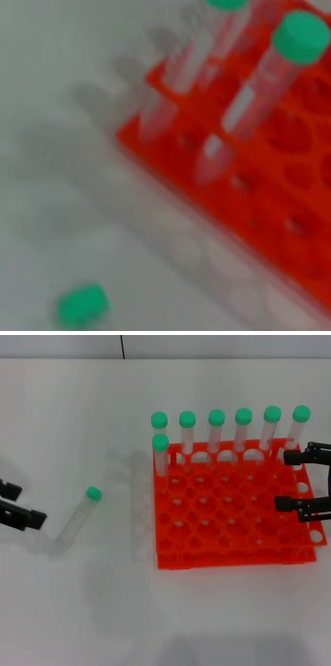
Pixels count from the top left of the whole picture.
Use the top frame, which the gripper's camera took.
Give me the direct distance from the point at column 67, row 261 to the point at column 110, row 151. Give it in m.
approx. 0.069 meters
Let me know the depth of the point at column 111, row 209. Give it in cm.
approx. 34.1 centimeters
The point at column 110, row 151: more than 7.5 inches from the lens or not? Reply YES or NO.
YES
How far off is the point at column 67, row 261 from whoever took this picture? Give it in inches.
approx. 12.4 inches
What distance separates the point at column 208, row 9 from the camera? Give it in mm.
approx. 288 millimeters
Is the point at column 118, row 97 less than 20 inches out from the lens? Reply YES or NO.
YES
